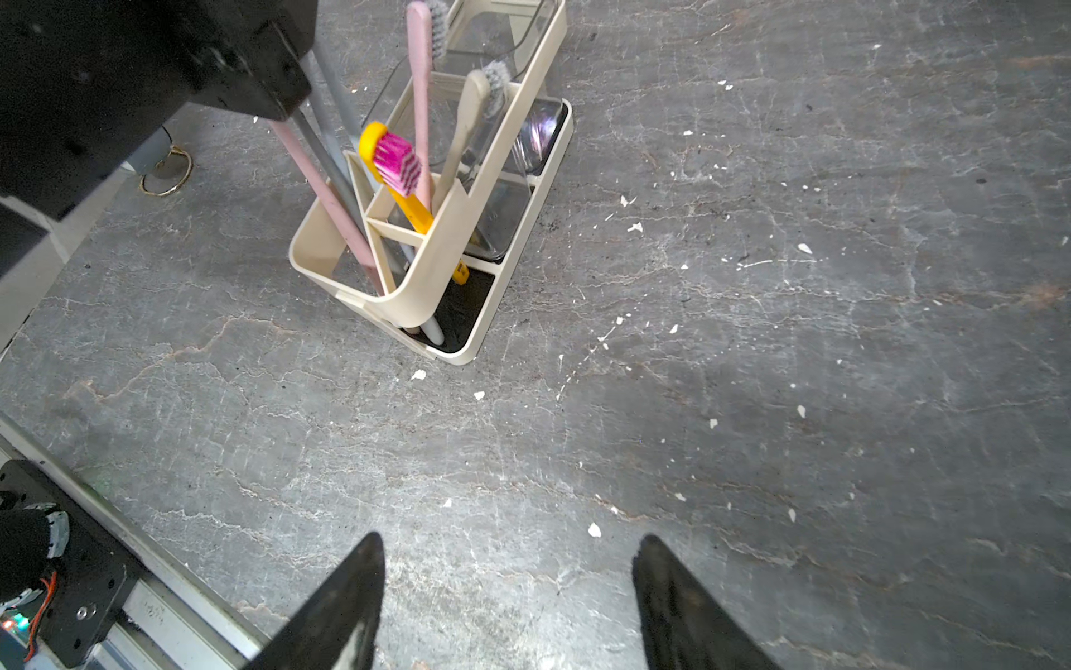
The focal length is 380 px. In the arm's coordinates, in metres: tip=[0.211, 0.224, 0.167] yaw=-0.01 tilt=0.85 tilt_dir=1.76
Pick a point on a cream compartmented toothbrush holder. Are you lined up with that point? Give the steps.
Cream compartmented toothbrush holder: pixel (526, 24)
Spot straight below the gripper: (570, 515)
Offset right in the image ~ -0.012 m
Offset up in the image ~ 0.304 m
Image right, in the arm's axes = (cos(yaw), sin(yaw)) = (cos(-0.01), sin(-0.01)) = (1.000, -0.010)
Image up, in the arm's axes = (-sin(yaw), cos(yaw)) = (0.010, 1.000)
Move = offset right * image right + offset up * image up = -0.012 * (1.000, -0.010) + 0.304 * (0.010, 1.000) = (-0.009, 0.304) m
Goal = tip + move = (0.211, 0.224) + (-0.009, 0.304) = (0.202, 0.528) m
Distance to move = sqrt((-0.009)**2 + 0.304**2) = 0.304 m
Lined up (within 0.02 m)? 0.304 >= 0.02, so no
